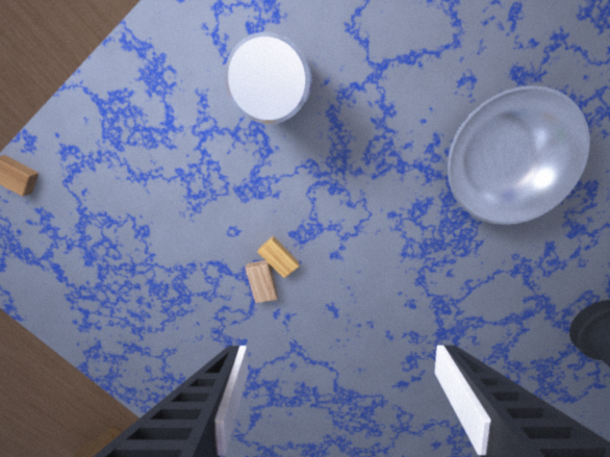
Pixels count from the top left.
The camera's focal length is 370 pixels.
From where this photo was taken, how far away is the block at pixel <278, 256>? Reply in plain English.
It's roughly 48.3cm from the lens.
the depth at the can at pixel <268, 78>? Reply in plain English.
Looks like 31.9cm.
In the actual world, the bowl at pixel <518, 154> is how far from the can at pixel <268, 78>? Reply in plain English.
31.2cm or so.
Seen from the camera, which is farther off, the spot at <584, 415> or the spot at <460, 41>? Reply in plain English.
Looks like the spot at <584, 415>.
